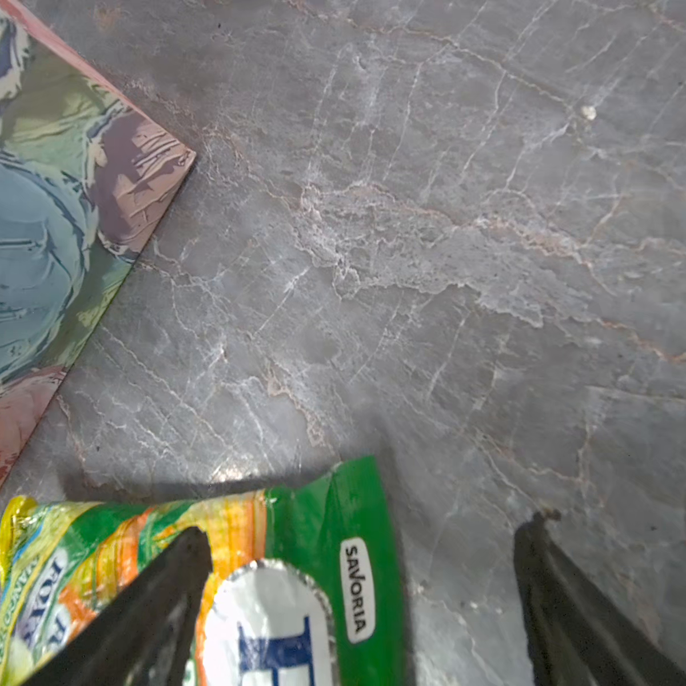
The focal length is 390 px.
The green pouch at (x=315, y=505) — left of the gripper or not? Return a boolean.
true
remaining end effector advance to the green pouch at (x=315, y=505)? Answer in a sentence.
The forward offset of the green pouch at (x=315, y=505) from the gripper's fingertips along the gripper's axis is 0.016 m.
